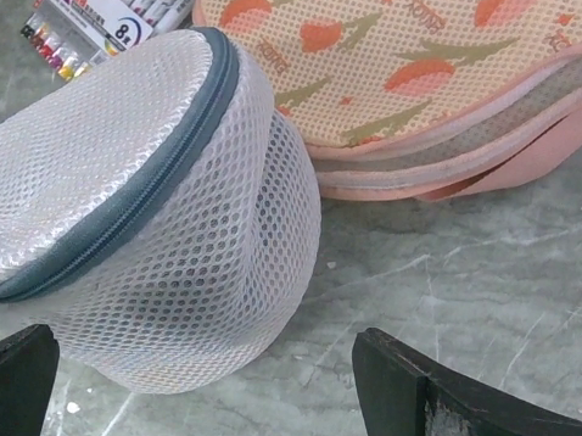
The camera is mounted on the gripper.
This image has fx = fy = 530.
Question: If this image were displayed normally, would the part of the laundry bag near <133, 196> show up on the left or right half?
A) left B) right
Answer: A

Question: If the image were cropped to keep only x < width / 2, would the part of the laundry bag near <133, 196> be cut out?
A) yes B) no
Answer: B

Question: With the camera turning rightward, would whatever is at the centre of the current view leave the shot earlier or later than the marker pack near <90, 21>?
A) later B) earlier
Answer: A

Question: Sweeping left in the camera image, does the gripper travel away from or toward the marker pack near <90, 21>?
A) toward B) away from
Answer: A

